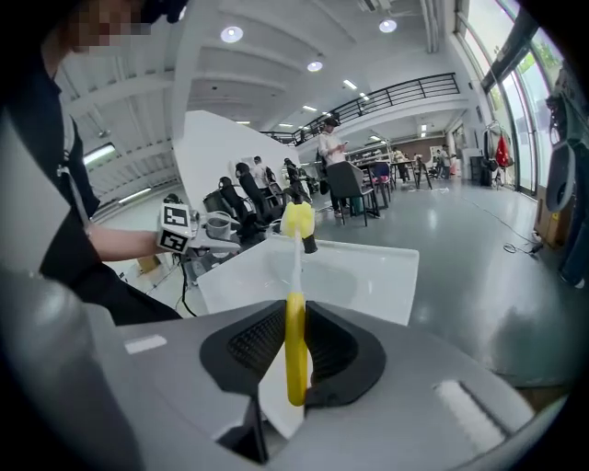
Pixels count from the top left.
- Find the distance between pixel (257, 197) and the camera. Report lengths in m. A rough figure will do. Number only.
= 1.62
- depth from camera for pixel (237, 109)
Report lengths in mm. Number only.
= 5421
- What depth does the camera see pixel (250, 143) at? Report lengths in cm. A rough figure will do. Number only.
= 375
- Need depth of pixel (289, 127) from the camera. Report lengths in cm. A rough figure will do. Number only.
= 683
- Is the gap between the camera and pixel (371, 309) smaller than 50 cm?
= Yes.
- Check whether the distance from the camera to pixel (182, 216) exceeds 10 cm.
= Yes.
